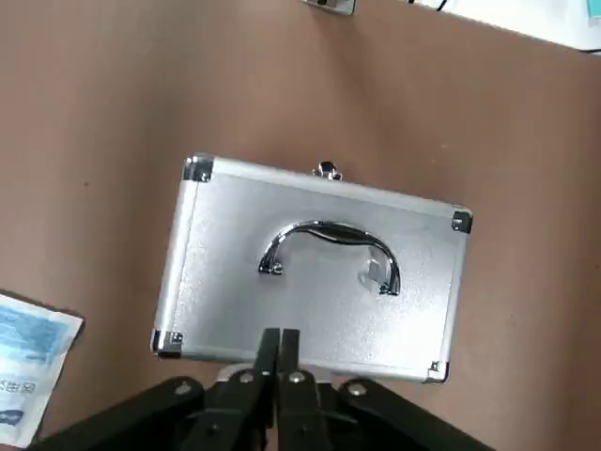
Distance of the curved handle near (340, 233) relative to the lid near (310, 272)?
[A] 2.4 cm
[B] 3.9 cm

[B] 3.9 cm

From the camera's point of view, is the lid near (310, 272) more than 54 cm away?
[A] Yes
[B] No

[B] No

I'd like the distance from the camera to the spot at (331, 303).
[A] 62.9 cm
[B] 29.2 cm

[B] 29.2 cm

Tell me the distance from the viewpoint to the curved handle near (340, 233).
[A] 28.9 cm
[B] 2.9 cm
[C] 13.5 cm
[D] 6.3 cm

[A] 28.9 cm

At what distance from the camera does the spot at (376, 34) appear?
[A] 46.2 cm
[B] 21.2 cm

[A] 46.2 cm

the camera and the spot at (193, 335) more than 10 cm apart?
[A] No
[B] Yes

[B] Yes

